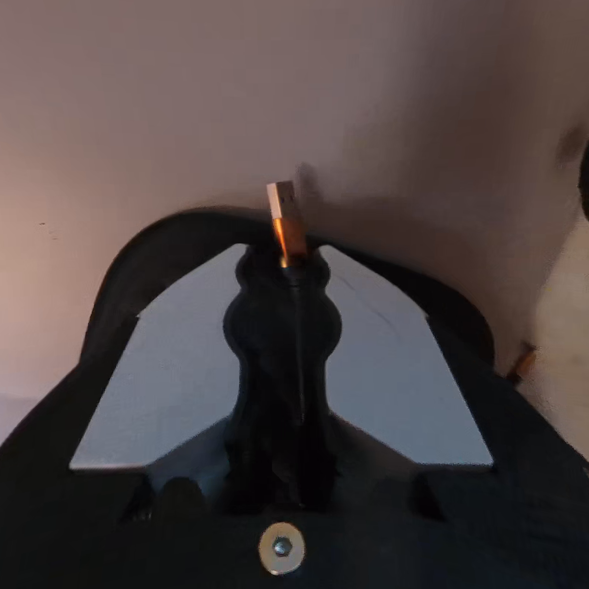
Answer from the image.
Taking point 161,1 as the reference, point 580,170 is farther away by 59 millimeters.
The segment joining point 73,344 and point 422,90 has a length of 179 millimeters.
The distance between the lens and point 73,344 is 160 millimeters.
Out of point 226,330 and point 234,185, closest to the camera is point 226,330.
